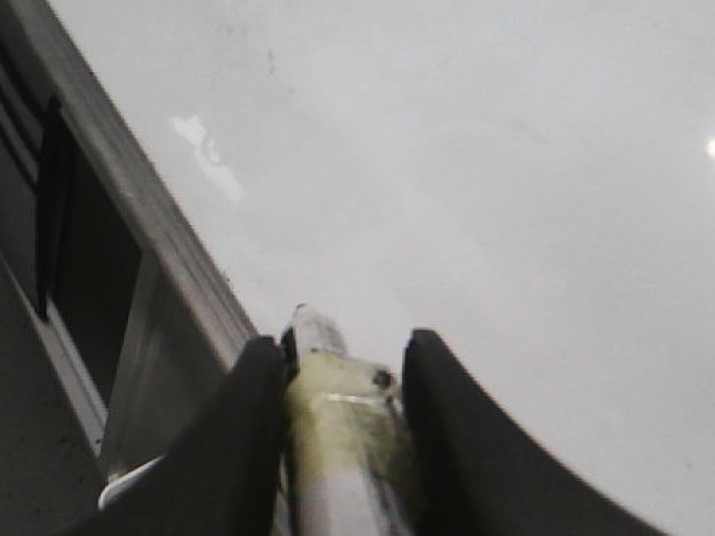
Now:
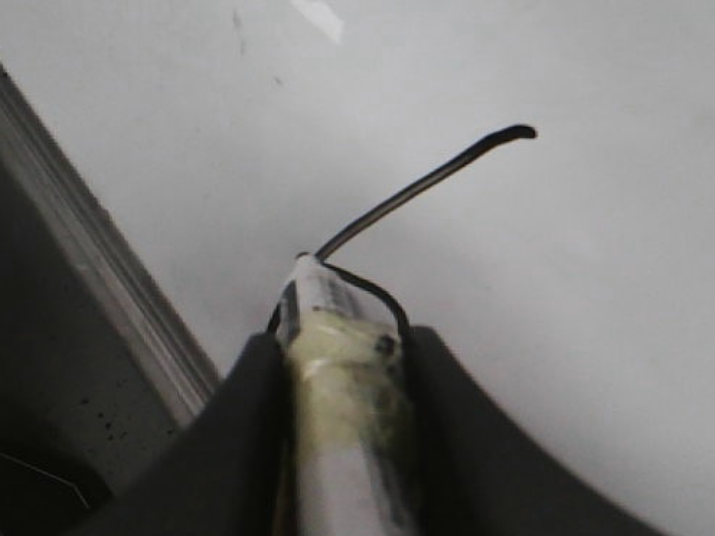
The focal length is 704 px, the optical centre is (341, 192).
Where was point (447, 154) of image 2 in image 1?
[391, 139]
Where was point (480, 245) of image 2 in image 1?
[405, 191]
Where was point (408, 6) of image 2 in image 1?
[379, 58]
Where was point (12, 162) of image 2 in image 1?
[91, 125]
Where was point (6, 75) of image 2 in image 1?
[95, 73]
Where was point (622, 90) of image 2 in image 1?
[490, 110]
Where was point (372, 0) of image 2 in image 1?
[358, 53]
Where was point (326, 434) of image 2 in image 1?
moved
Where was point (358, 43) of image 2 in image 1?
[346, 75]
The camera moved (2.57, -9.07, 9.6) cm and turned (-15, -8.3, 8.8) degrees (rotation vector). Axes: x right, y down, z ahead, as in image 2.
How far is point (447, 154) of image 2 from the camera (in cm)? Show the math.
In image 1: (391, 139)
Lens distortion: small
With the camera's turn undone = (391, 139) rotated by (15, 8.3, -8.8) degrees = (477, -74)
Disparity in y = -74 − 154 = -228 px
Pixels from centre = -74 − 192 = -266 px
Depth = (focal length × move down − pixels from centre × move ahead) ÷ disparity = (704 × (-9.07) − (-266) × 9.6) ÷ (-228) = (-6385.28 − (-2553.6)) ÷ (-228) = -3831.68 ÷ (-228) = 16.8 cm
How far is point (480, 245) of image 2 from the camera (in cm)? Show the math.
In image 1: (405, 191)
Lens distortion: small
With the camera's turn undone = (405, 191) rotated by (15, 8.3, -8.8) degrees = (499, -19)
Disparity in y = -19 − 245 = -264 px
Pixels from centre = -19 − 192 = -211 px
Depth = (focal length × move down − pixels from centre × move ahead) ÷ disparity = (704 × (-9.07) − (-211) × 9.6) ÷ (-264) = (-6385.28 − (-2025.6)) ÷ (-264) = -4359.68 ÷ (-264) = 16.5 cm
